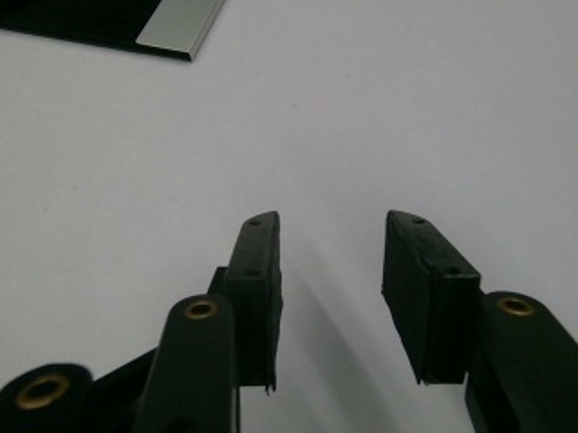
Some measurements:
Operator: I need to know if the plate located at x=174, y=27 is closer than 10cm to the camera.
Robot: no
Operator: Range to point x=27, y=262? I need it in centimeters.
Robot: 14.8cm
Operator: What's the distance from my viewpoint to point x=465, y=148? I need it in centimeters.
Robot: 17.6cm
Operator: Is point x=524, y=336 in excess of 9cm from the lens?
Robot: no
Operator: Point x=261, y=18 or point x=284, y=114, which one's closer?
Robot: point x=284, y=114
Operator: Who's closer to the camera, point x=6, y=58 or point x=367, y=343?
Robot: point x=367, y=343
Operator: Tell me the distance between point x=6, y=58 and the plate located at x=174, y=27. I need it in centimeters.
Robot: 8.4cm
